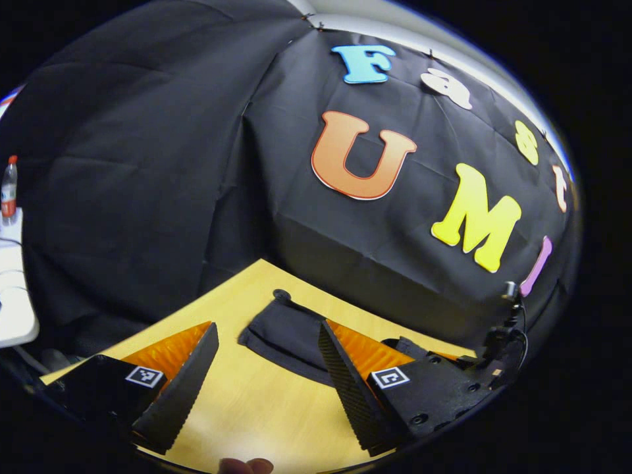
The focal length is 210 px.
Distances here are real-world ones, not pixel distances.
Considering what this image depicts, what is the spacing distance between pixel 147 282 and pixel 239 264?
1.229ft

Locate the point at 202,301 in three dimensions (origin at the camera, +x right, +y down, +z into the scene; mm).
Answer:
(-230, 154, 372)

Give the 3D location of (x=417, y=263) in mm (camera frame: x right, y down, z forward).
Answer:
(321, 88, 605)

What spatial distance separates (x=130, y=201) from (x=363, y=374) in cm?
70.7

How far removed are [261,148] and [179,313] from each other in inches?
23.15

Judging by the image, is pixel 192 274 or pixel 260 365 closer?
pixel 260 365

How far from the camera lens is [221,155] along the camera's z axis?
599 mm

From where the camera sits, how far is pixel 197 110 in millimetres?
464

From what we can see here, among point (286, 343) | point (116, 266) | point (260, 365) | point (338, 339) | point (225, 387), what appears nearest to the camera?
point (338, 339)

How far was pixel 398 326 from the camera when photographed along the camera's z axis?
0.638 m

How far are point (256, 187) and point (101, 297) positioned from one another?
74.3cm

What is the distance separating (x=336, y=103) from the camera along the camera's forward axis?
23.27 inches

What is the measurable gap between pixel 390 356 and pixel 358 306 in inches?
24.43

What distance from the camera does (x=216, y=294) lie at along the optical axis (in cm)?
41.5

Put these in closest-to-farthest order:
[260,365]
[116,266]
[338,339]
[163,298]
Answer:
[338,339], [260,365], [116,266], [163,298]

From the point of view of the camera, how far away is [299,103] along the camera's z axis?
1.930ft

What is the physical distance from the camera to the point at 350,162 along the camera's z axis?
61.1cm

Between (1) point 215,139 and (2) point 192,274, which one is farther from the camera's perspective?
(2) point 192,274

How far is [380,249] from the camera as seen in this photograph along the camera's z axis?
623 mm

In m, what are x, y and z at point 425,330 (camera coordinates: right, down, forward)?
(0.426, 0.377, 0.635)

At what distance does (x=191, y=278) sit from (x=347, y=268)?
0.590 m

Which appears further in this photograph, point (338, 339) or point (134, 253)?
point (134, 253)

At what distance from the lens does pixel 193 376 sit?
0.236ft
